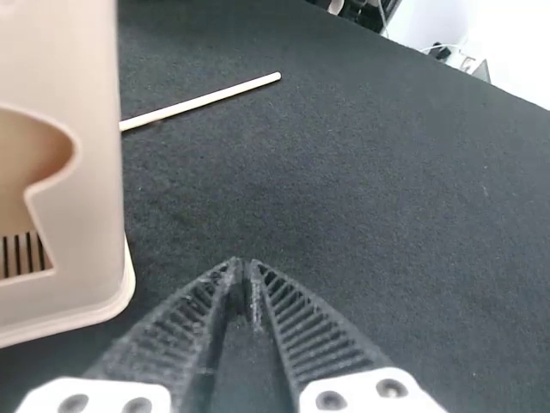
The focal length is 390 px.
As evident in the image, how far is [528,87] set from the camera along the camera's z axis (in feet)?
3.34

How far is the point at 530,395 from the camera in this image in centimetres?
20.4

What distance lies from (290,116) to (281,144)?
0.099ft

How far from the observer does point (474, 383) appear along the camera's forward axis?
7.86 inches

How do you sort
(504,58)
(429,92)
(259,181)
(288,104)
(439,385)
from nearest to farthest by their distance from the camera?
(439,385)
(259,181)
(288,104)
(429,92)
(504,58)

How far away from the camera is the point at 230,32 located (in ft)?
1.07

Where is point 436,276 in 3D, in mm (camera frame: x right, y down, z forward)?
(98, 45, 232)

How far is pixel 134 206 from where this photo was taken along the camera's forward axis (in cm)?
21.0

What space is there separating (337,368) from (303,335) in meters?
0.01

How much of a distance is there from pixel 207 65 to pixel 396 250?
18.9 centimetres

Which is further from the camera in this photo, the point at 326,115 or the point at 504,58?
the point at 504,58

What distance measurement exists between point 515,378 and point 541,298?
0.203ft

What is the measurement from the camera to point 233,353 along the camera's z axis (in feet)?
0.58

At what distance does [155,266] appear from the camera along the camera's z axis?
19.4 centimetres

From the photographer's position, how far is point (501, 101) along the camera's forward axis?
0.37m

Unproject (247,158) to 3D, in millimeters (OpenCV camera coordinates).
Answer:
(-15, -27, 249)

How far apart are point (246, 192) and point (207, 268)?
2.20 inches

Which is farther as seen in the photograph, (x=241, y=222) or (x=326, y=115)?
(x=326, y=115)

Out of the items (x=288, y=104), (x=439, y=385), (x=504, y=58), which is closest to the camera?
(x=439, y=385)

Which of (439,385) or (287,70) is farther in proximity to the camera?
(287,70)

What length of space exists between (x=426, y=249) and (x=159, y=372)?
19.9 centimetres

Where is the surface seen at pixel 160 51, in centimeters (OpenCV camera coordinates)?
(-8.2, -11.0, 29.0)

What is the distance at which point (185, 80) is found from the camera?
0.28 meters
